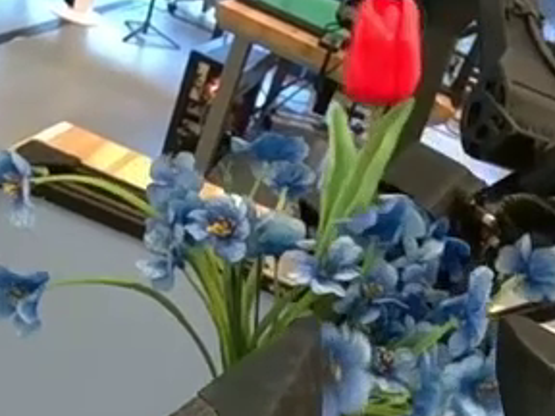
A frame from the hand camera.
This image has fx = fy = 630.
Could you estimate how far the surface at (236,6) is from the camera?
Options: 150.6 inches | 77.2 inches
77.2 inches
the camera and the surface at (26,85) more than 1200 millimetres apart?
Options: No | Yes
Yes
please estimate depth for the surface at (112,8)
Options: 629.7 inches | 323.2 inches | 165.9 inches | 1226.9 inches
165.9 inches
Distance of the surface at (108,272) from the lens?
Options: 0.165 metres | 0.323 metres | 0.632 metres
0.632 metres
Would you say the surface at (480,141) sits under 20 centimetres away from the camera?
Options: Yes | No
No
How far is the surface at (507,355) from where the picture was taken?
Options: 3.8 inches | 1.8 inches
3.8 inches
